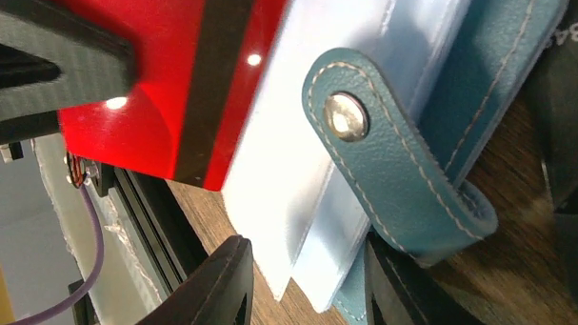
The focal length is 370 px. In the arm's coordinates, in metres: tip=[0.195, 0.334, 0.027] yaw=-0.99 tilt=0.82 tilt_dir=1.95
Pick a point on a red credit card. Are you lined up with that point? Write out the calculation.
Red credit card: pixel (197, 9)
Spot straight below the gripper: (313, 254)
Offset right in the picture: about -0.023 m
Offset up in the picture: about 0.062 m
Picture right, in the arm's axes = (cos(yaw), sin(yaw)) = (cos(-0.99), sin(-0.99)) = (0.549, -0.836)
Picture up, in the arm's axes = (-sin(yaw), cos(yaw)) = (0.836, 0.549)
Move = offset right * picture right + offset up * picture up = -0.023 * (0.549, -0.836) + 0.062 * (0.836, 0.549) = (0.039, 0.053) m
Goal = tip + move = (0.195, 0.334) + (0.039, 0.053) = (0.234, 0.387) m
Distance to move = sqrt(0.039^2 + 0.053^2) = 0.066 m
Lined up (within 0.02 m)? 0.066 >= 0.02, so no
